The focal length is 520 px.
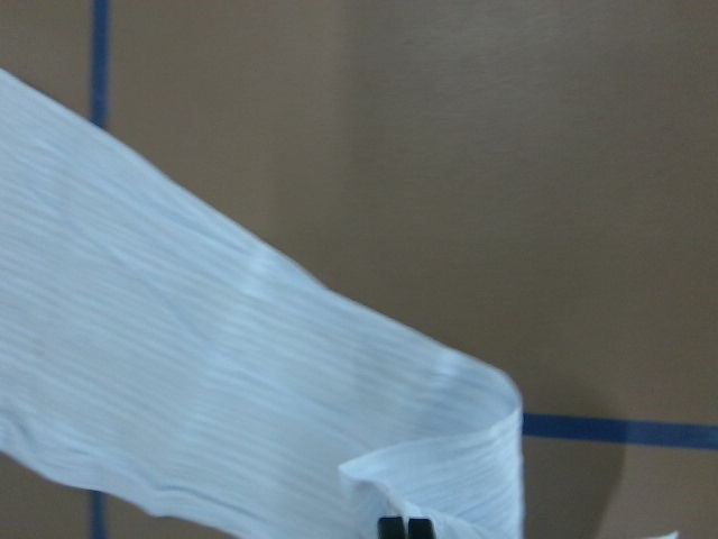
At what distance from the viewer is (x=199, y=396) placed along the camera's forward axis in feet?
0.808

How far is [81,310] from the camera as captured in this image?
0.855 feet

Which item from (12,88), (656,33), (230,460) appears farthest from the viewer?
(12,88)

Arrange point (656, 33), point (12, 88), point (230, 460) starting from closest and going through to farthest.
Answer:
1. point (656, 33)
2. point (230, 460)
3. point (12, 88)

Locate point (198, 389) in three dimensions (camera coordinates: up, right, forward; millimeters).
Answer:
(-58, -77, 247)

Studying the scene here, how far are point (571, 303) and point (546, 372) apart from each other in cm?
3.1

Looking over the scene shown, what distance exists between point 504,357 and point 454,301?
3.2 centimetres

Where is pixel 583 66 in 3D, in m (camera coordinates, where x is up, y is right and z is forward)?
(0.083, 0.093, 0.215)

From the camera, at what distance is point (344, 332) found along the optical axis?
0.236 m

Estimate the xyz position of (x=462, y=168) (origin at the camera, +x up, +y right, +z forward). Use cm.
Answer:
(4.3, 4.4, 22.5)

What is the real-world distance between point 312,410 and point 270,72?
0.158 meters

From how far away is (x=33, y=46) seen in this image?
0.269 m

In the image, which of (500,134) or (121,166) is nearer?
(500,134)

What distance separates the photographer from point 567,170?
21.7 centimetres

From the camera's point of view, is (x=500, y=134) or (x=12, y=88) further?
(x=12, y=88)

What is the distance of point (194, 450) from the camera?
24.5 cm

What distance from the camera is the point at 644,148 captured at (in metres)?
0.211

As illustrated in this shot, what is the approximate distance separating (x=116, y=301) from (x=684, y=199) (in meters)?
0.260

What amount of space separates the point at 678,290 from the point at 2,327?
0.320m

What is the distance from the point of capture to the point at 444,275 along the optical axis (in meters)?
0.227

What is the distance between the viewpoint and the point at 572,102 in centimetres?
21.6

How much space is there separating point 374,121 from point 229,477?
17.7cm

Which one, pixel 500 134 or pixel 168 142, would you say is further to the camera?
pixel 168 142
